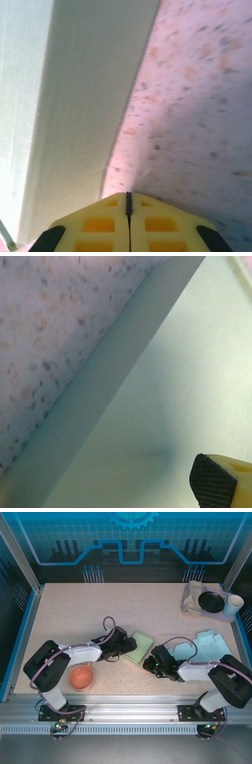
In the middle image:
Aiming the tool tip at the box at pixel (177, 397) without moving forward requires 0.032 metres to the right and 0.017 metres up.
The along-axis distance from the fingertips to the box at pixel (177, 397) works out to 0.019 metres.
